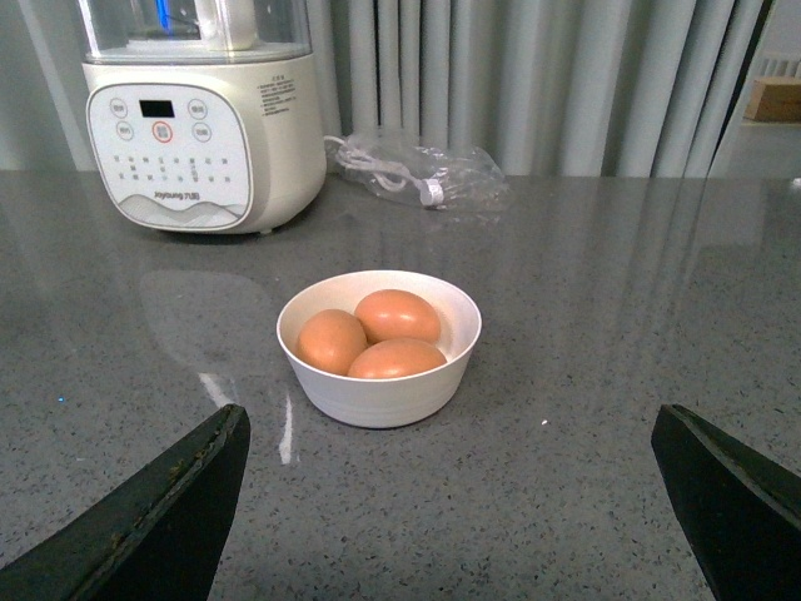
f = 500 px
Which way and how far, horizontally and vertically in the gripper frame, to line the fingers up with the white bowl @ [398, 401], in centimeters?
left 1.0 cm; down 10.0 cm

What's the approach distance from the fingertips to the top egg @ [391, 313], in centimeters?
approx. 19.0 cm

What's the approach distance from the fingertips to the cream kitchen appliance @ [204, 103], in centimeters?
approx. 37.1 cm

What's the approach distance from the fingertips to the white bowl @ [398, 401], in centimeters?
approx. 12.1 cm

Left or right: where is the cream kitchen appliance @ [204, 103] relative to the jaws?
left

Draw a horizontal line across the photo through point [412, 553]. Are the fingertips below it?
no

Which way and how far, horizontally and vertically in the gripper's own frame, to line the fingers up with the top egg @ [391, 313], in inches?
left 0.6 in; down 3.5 in

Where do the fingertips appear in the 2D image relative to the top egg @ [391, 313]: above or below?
below

